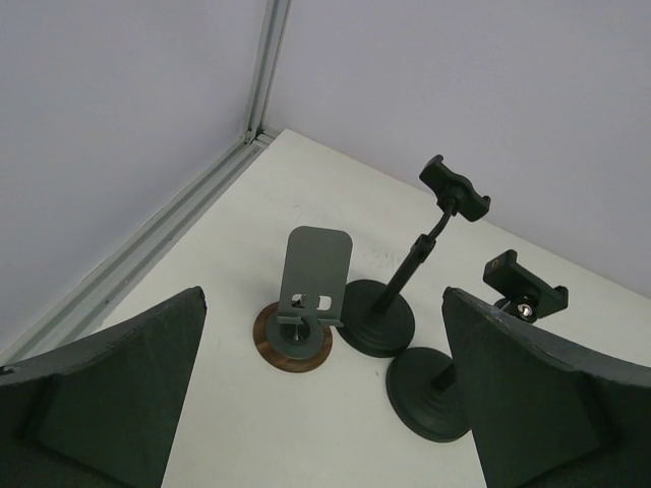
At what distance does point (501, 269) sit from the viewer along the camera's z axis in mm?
362

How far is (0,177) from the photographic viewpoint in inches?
12.28

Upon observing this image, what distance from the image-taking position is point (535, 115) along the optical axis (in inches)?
25.11

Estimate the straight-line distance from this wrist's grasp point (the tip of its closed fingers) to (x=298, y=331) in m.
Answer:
0.322

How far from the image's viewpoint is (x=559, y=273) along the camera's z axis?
0.728 meters

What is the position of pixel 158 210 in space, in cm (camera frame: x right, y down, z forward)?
(-24.9, -5.8, 58.3)

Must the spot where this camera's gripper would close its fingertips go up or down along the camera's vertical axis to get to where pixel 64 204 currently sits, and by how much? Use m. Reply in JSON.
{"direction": "up", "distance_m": 0.063}

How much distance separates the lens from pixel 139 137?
0.467 metres

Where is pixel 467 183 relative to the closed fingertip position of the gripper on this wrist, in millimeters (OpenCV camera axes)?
(139, -83, 243)

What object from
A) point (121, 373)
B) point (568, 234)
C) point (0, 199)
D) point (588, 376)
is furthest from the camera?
point (568, 234)

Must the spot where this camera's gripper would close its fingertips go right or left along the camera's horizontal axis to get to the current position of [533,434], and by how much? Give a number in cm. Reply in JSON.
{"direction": "right", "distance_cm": 4.7}

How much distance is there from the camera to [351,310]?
501 mm

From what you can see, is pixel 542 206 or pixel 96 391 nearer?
pixel 96 391

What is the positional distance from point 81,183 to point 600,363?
0.458 metres

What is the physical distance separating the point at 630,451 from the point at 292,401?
0.386m

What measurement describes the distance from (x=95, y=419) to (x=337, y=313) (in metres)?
0.347

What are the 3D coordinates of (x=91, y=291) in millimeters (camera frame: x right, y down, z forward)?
(-277, 48, 463)

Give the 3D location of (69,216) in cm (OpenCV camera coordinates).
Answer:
(-26.7, -3.5, 40.9)

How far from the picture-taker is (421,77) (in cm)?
65.5

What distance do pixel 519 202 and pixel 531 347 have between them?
0.730 metres

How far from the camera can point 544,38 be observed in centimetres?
57.0

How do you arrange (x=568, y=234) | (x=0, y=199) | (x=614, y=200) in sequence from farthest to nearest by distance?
1. (x=568, y=234)
2. (x=614, y=200)
3. (x=0, y=199)

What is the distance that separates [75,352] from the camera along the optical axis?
0.086 metres

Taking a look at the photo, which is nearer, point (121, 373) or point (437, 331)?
point (121, 373)

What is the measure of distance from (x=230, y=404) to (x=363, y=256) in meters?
0.292

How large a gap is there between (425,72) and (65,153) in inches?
20.91

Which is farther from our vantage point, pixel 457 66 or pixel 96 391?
pixel 457 66
